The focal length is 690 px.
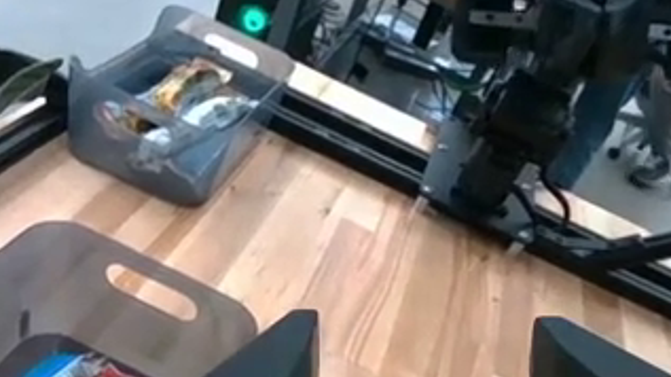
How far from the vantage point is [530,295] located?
649mm

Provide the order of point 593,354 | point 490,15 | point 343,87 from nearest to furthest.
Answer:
point 593,354, point 490,15, point 343,87

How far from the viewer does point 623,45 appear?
45.0cm

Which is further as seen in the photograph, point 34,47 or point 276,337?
point 34,47

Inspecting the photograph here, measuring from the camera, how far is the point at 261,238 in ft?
1.910

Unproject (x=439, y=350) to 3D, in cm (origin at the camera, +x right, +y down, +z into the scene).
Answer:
(8.4, 13.1, 54.3)

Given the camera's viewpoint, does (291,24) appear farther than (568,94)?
Yes

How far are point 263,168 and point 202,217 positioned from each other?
110 millimetres

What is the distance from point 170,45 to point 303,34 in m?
1.509

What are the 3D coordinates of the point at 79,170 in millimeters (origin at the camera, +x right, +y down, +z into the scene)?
(-207, -14, 572)

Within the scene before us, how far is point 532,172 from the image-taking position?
2.585ft

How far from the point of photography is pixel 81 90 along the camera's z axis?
0.561 metres

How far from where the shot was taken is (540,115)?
642mm

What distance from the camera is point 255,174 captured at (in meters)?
0.657

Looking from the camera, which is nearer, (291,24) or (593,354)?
(593,354)

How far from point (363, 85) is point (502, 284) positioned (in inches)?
74.62

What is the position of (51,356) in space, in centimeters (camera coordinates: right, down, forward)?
(-16.0, 9.6, 39.2)

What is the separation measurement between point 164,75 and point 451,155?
0.316m

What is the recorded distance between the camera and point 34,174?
547mm

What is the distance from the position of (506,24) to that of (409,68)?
89.68 inches

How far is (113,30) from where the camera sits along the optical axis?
270.0 cm

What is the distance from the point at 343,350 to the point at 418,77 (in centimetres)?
231.4

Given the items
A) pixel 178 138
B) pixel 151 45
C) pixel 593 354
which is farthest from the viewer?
pixel 151 45
